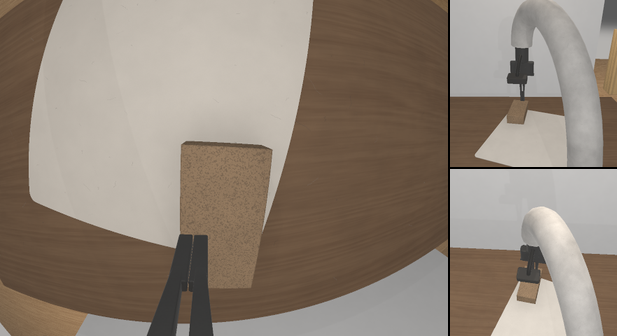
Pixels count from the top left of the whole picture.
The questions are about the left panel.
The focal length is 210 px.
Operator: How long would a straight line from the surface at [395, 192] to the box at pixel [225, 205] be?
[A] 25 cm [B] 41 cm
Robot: A
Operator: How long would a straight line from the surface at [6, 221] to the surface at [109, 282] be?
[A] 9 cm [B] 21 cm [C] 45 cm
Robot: B
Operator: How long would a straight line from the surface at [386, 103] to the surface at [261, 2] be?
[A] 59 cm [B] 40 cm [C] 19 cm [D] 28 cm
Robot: C
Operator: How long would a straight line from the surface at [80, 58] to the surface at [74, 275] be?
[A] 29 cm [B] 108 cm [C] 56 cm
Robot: A
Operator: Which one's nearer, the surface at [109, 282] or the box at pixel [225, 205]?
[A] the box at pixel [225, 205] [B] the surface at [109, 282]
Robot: A
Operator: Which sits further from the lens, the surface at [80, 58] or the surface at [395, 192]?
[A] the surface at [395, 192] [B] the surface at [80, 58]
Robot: A
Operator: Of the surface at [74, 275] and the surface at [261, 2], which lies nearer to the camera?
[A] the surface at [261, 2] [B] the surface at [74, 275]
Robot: A
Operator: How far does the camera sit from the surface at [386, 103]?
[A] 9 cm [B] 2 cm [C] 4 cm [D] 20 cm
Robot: D
